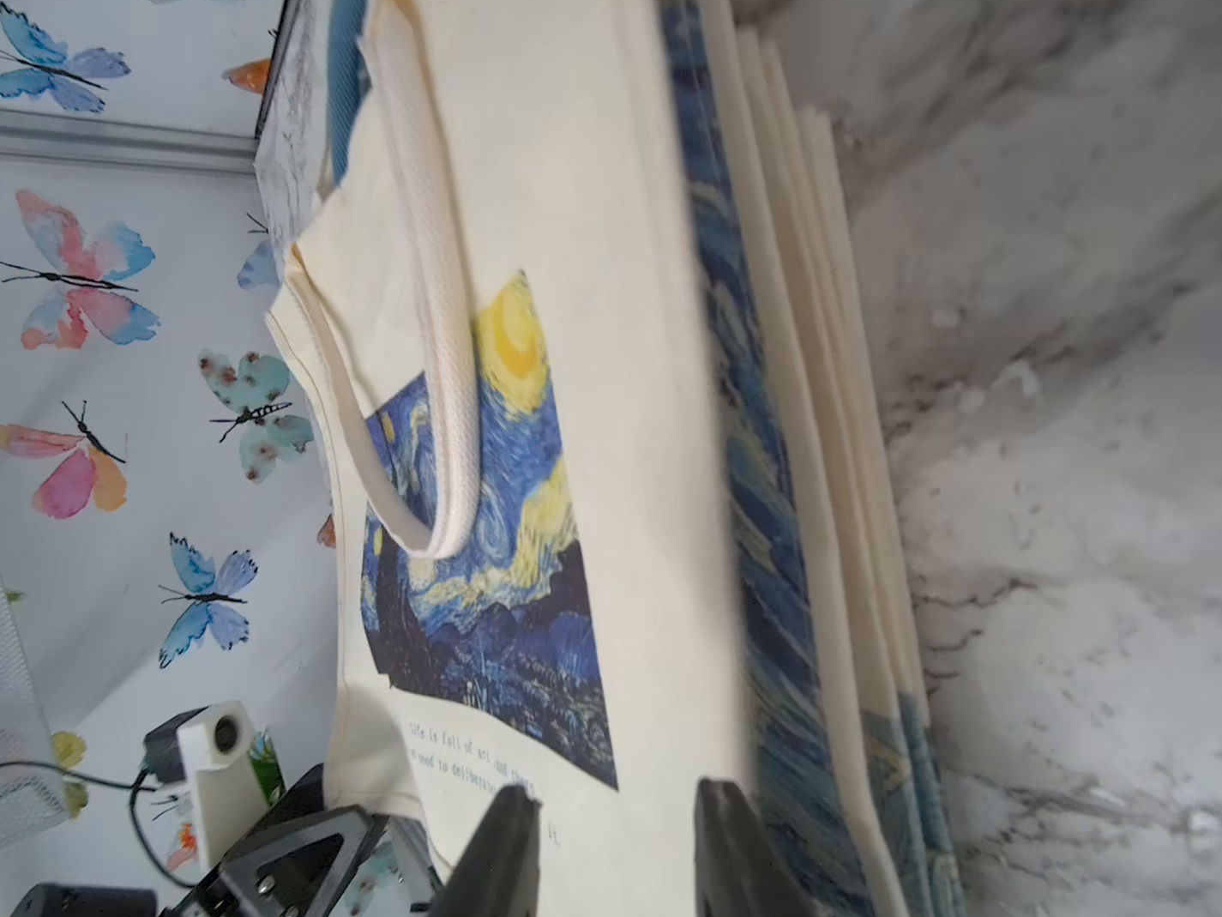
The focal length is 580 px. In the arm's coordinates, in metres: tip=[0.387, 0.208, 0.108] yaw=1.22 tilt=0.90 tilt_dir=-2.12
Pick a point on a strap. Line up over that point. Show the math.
Strap: at (388, 35)
Where the gripper would land: (896, 617)
Gap right in the image ≈ -0.113 m
Gap up in the image ≈ 0.137 m
Image right, in the arm's axes = (cos(yaw), sin(yaw)) = (cos(1.22), sin(1.22)) = (0.344, 0.939)
Image up, in the arm's axes = (-sin(yaw), cos(yaw)) = (-0.939, 0.344)
Move = gap right × image right + gap up × image up = -0.113 × (0.344, 0.939) + 0.137 × (-0.939, 0.344) = (-0.168, -0.059) m
New position = tip + move = (0.387, 0.208) + (-0.168, -0.059) = (0.219, 0.149) m
Length of the move = √((-0.168)² + (-0.059)²) = 0.178 m
Lined up already (within 0.02 m)? 0.178 ≥ 0.02, so no
